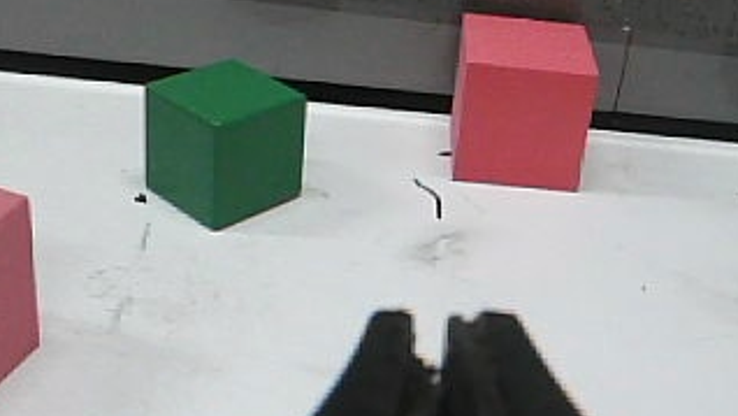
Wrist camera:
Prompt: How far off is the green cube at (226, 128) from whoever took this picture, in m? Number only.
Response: 0.45

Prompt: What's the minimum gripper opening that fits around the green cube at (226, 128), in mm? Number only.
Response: 63

